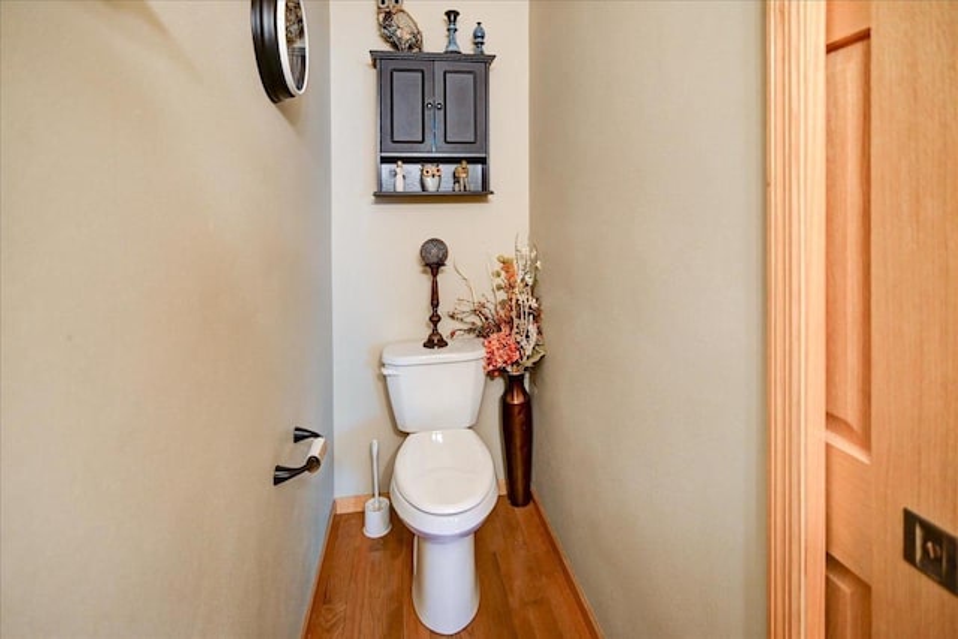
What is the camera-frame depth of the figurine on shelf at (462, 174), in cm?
196.2
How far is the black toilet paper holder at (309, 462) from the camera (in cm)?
112.7
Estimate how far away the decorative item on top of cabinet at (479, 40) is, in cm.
192.0
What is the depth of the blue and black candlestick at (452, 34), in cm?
188.2
